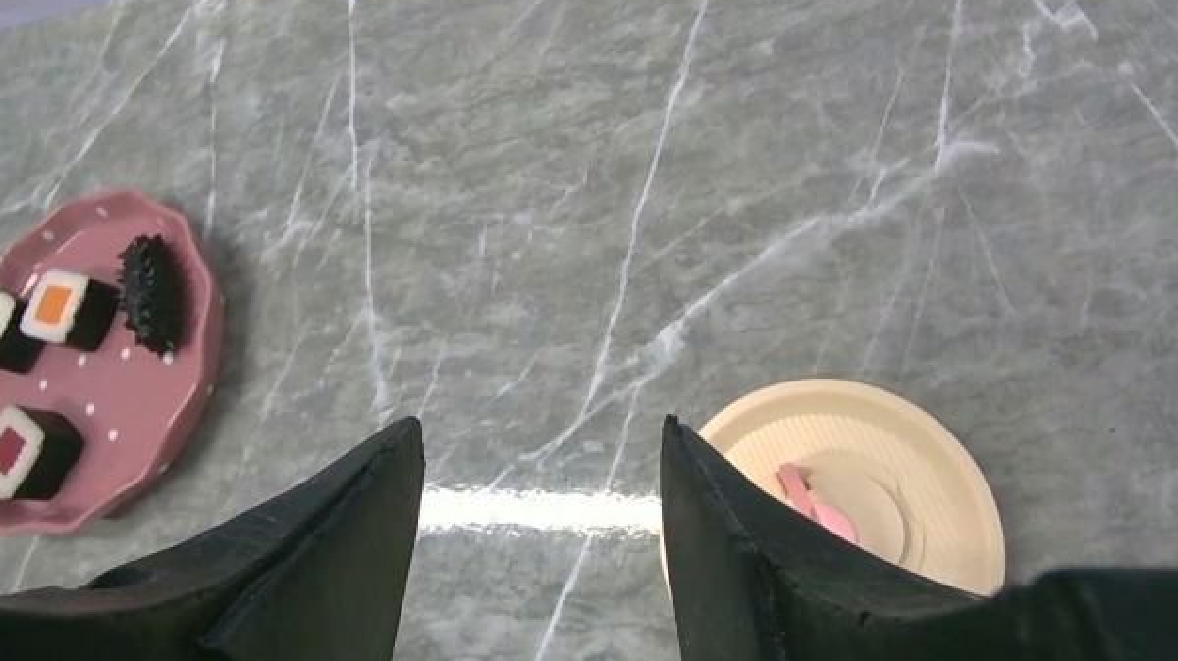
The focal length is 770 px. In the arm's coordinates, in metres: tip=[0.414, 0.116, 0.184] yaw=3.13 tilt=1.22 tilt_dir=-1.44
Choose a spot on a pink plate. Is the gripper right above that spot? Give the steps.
Pink plate: pixel (128, 440)
Spot straight below the gripper: (712, 524)
Gap right in the picture ~ -0.302 m
Gap up in the picture ~ 0.050 m
Picture right, in the arm's axes = (cos(yaw), sin(yaw)) = (cos(3.13), sin(3.13)) = (-1.000, 0.012)
Picture up, in the arm's axes = (-sin(yaw), cos(yaw)) = (-0.012, -1.000)
Move = gap right * picture right + gap up * picture up = -0.302 * (-1.000, 0.012) + 0.050 * (-0.012, -1.000) = (0.301, -0.054) m
New position = tip + move = (0.414, 0.116) + (0.301, -0.054) = (0.715, 0.062) m
Distance to move = sqrt(0.301**2 + (-0.054)**2) = 0.306 m
Lined up (within 0.02 m)? 0.306 >= 0.02, so no
